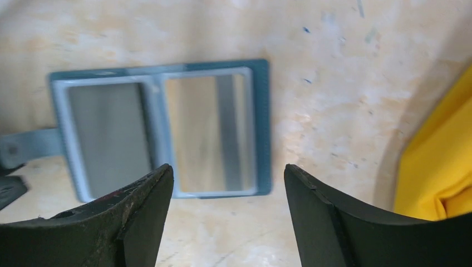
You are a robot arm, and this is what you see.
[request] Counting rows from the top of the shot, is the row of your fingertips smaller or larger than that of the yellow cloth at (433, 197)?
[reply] The row number is smaller for the fingertips.
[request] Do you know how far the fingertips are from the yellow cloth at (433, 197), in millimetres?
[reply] Around 137 mm to the yellow cloth at (433, 197).
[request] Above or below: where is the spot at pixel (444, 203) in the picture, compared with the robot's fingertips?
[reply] The spot at pixel (444, 203) appears below the robot's fingertips in the picture.
